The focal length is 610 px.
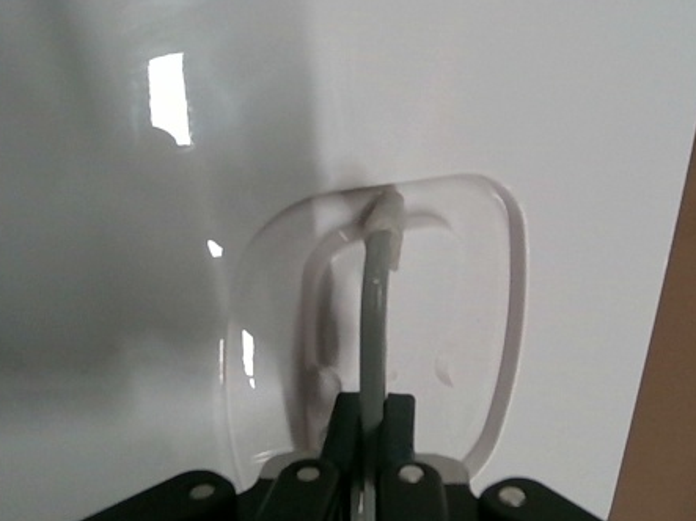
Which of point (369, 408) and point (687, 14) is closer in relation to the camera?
point (369, 408)

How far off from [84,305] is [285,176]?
0.059 metres

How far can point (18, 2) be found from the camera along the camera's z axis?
124 millimetres

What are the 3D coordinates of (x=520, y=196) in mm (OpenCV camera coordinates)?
(57, -21, 194)

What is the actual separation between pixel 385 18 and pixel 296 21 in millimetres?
24

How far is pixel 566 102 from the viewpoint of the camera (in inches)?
7.23

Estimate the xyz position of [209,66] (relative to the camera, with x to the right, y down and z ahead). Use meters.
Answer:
(-0.032, -0.045, 0.143)

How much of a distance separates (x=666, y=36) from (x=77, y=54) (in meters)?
0.170

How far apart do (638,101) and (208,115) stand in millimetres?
138

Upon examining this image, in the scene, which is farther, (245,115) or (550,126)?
(550,126)

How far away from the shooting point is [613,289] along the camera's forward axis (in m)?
0.223

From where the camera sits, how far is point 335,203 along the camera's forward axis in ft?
0.562

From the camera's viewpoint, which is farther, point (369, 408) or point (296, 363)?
point (296, 363)

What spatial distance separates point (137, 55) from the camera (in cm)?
13.7

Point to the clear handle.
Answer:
(377, 264)

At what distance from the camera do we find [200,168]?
0.499ft

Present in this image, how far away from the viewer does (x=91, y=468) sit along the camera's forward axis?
0.567ft

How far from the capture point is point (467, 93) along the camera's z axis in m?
0.172
